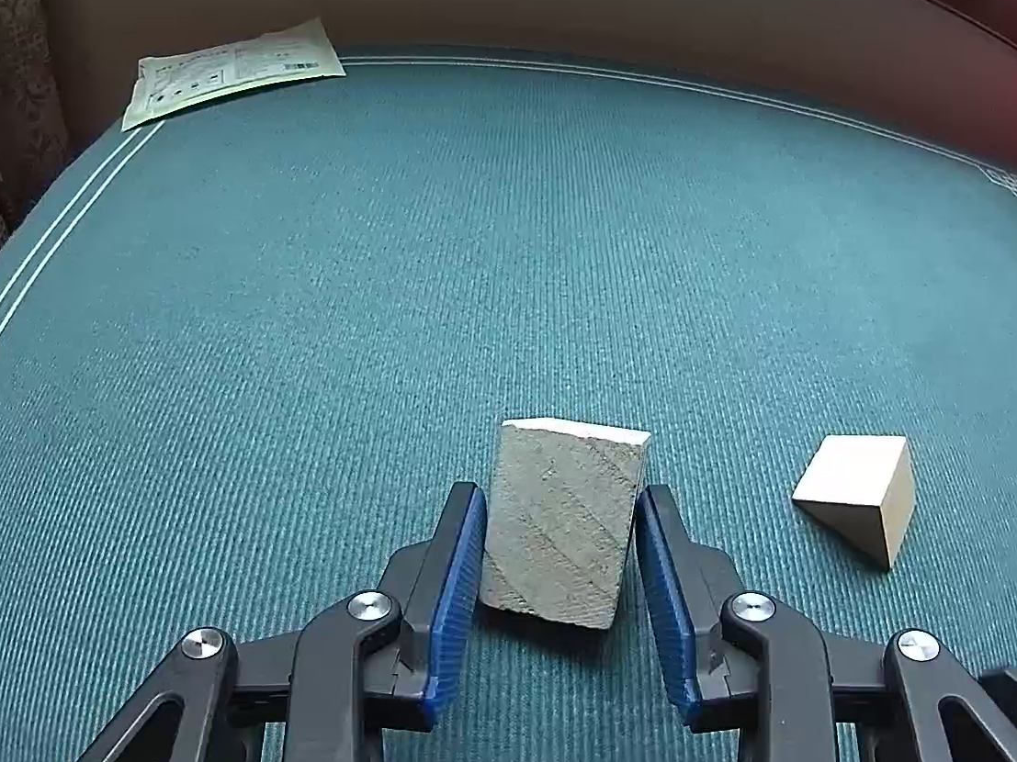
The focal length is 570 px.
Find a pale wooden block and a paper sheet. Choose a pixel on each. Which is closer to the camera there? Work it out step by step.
Pale wooden block: pixel (563, 489), depth ≈ 11.2 cm
Paper sheet: pixel (298, 54), depth ≈ 31.1 cm
Depths: 11.2 < 31.1
Closer to the camera: pale wooden block
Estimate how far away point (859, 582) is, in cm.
13.2
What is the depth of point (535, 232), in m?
0.216
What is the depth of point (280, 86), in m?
0.289
